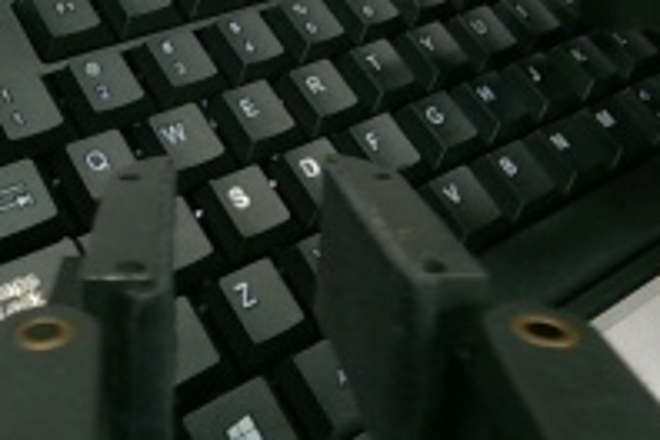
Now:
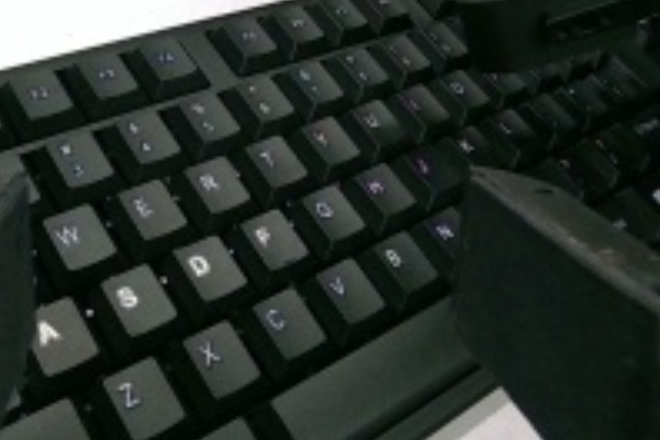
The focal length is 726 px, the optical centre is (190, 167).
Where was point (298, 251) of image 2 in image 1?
[409, 157]
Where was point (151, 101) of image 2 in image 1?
[250, 1]
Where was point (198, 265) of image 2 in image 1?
[308, 167]
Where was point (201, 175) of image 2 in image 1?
[307, 77]
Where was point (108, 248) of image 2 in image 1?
[216, 148]
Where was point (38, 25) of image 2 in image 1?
out of view
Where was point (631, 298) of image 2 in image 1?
on the gripper
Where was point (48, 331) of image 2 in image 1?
hidden
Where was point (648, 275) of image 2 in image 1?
on the gripper
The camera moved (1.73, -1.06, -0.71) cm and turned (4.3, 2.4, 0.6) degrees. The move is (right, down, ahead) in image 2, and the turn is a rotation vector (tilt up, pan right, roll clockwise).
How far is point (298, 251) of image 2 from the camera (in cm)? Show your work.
In image 1: (409, 157)
Lens distortion: small
Without the rotation = (409, 157) rotated by (-4.3, -2.4, -0.6) degrees = (377, 209)
Disparity in x = 377 − 298 = 79 px
Pixels from centre = 377 − 190 = 187 px
Depth = (focal length × move right − pixels from centre × move ahead) / disparity = (726 × 1.73 − 187 × (-0.71)) / 79 = (1255.98 − (-132.77)) / 79 = 1388.75 / 79 = 17.6 cm
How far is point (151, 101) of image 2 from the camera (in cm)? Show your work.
In image 1: (250, 1)
Lens distortion: small
Without the rotation = (250, 1) rotated by (-4.3, -2.4, -0.6) degrees = (217, 57)
Disparity in x = 217 − 151 = 66 px
Pixels from centre = 217 − 190 = 27 px
Depth = (focal length × move right − pixels from centre × move ahead) / disparity = (726 × 1.73 − 27 × (-0.71)) / 66 = (1255.98 − (-19.17)) / 66 = 1275.15 / 66 = 19.3 cm
